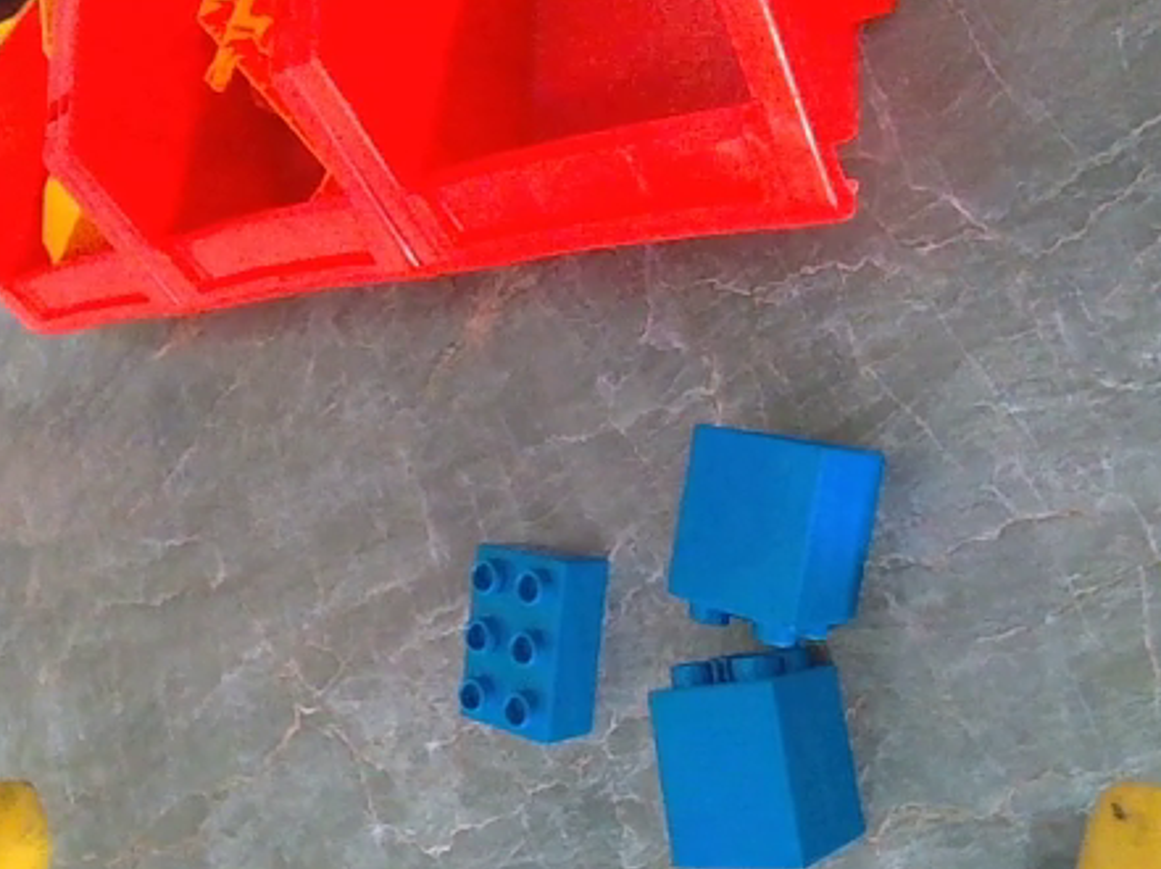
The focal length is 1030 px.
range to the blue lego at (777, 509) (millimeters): 213
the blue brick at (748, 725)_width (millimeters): 42
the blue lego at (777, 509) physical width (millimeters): 41
